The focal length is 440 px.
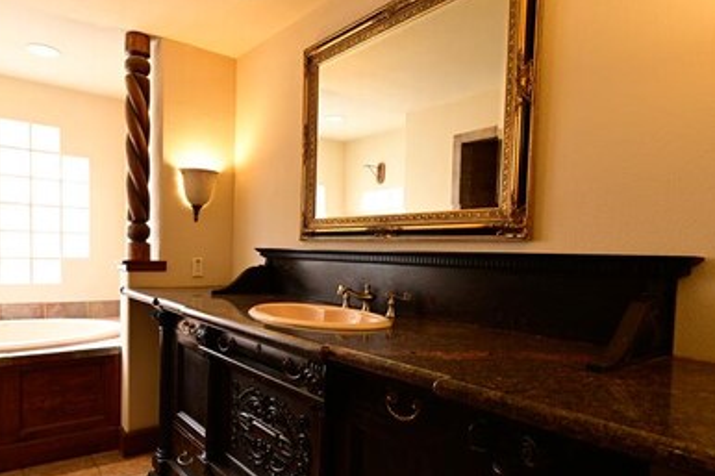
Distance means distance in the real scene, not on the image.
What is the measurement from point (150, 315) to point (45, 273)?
151cm

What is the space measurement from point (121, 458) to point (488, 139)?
236 centimetres

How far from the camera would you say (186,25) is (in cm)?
227

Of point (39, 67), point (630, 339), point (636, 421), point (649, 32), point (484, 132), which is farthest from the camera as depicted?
point (39, 67)

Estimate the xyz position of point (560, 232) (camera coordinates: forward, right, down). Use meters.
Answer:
(1.35, 0.56, -0.01)

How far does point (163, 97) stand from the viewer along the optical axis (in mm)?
2348

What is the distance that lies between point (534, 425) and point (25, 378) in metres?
2.36

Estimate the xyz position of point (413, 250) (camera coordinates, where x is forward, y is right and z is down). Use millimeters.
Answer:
(1674, 191, 57)

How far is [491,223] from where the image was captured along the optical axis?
4.80 feet

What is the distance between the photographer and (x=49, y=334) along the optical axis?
2.89 meters

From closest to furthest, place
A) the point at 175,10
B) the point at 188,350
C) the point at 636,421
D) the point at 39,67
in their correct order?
1. the point at 636,421
2. the point at 188,350
3. the point at 175,10
4. the point at 39,67

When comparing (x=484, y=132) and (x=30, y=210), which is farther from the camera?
(x=30, y=210)

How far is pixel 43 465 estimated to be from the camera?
2.02 m

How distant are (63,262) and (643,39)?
144 inches

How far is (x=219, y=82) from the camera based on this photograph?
2.60 metres

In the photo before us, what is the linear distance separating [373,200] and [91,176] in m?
2.70

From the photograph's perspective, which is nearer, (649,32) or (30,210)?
(649,32)

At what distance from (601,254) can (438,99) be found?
757 millimetres

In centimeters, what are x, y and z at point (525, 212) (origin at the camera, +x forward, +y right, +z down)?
(141, 48, -7)

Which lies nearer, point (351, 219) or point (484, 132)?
point (484, 132)

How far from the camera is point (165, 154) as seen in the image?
2.35m

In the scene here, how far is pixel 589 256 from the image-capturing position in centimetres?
123

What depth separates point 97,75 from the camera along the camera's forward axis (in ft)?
9.75
